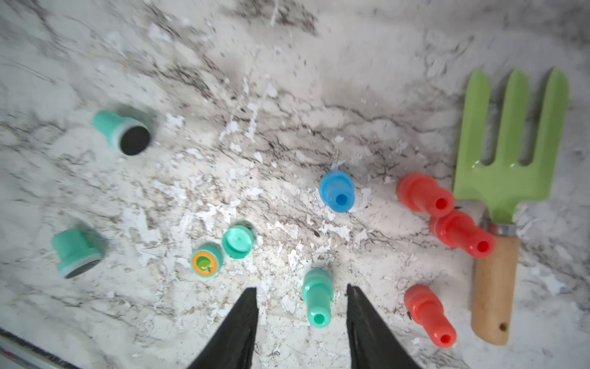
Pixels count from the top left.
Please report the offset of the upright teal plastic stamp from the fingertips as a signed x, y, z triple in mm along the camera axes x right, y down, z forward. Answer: (15, 31, 63)
